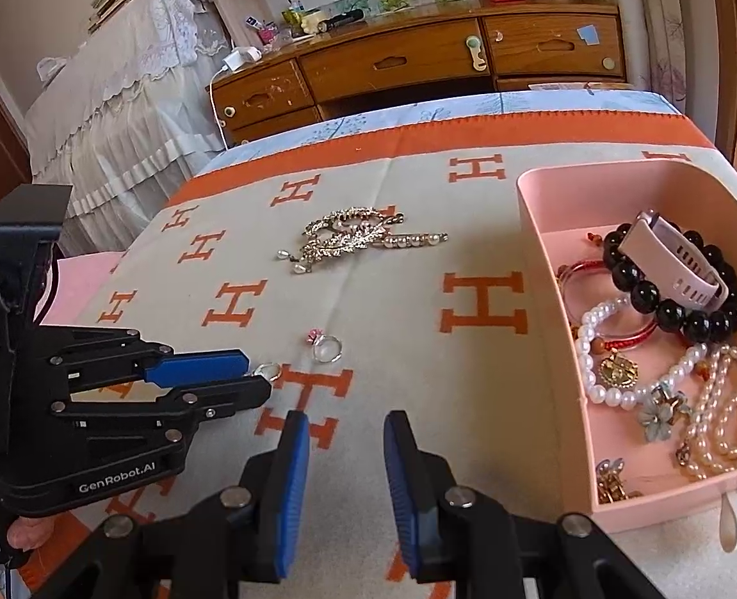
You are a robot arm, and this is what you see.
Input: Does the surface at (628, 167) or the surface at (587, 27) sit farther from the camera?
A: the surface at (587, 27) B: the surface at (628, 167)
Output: A: the surface at (587, 27)
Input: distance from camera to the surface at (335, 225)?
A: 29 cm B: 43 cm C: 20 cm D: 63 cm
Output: A: 29 cm
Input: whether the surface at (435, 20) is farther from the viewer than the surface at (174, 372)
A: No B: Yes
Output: B: Yes
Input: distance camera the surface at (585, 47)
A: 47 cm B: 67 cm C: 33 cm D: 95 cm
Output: B: 67 cm
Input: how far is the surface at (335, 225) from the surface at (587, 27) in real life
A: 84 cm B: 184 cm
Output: A: 84 cm
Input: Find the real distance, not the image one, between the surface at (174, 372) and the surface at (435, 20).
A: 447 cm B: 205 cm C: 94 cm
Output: C: 94 cm
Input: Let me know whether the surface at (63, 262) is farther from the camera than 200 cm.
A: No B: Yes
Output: A: No
